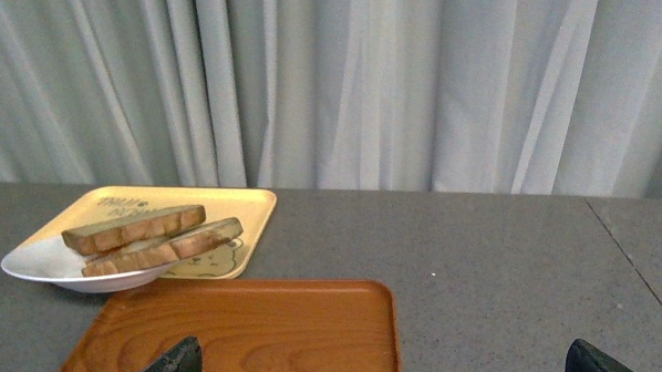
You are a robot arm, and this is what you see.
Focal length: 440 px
Q1. Tell me how far the end effector's fingertips are from the bread seen at 110,235.
1) 423 millimetres
2) 222 millimetres
3) 806 millimetres
4) 1537 millimetres
A1. 1

